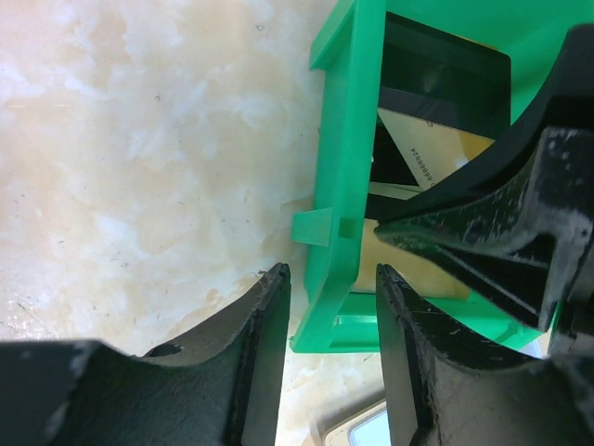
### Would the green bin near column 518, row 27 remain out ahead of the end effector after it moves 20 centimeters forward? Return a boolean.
false

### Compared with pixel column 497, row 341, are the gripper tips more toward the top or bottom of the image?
top

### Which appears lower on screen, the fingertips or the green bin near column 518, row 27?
the fingertips

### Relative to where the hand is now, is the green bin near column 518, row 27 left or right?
right

